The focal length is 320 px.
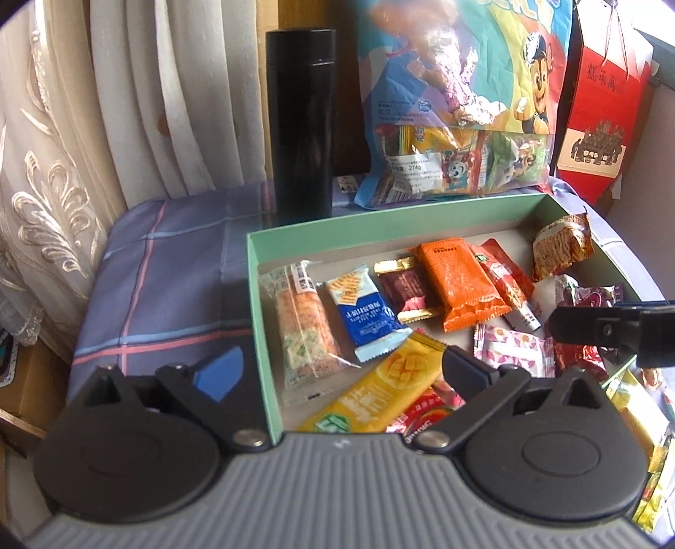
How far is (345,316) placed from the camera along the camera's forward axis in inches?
10.33

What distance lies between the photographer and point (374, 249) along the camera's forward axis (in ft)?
1.056

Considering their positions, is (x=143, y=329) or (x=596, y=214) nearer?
(x=143, y=329)

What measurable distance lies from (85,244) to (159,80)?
257 millimetres

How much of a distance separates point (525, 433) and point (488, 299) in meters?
0.228

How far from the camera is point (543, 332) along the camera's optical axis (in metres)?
0.259

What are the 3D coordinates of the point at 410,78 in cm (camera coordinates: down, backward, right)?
(-21.6, -29.9, 7.9)

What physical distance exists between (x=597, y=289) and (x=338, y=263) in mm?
281

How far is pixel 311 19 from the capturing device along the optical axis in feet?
0.956

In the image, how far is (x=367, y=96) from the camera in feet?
1.078

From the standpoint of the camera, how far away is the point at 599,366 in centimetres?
18.7

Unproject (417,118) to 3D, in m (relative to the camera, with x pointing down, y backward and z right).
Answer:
(-0.177, -0.324, 0.090)

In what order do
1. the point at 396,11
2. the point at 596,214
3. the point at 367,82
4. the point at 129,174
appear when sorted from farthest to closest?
the point at 596,214
the point at 129,174
the point at 367,82
the point at 396,11

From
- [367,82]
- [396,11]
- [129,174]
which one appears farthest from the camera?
[129,174]

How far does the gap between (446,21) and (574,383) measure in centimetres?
38.3

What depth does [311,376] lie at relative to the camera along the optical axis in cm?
21.9

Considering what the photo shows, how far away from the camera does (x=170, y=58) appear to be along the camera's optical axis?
0.258 meters

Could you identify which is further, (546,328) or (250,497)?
(546,328)

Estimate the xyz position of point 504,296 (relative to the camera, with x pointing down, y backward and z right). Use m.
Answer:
(0.025, -0.277, 0.161)

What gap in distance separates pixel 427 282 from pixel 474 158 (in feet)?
0.648

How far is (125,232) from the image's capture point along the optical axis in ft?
1.200

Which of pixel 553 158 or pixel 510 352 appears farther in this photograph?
pixel 553 158

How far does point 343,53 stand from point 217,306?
0.332 m
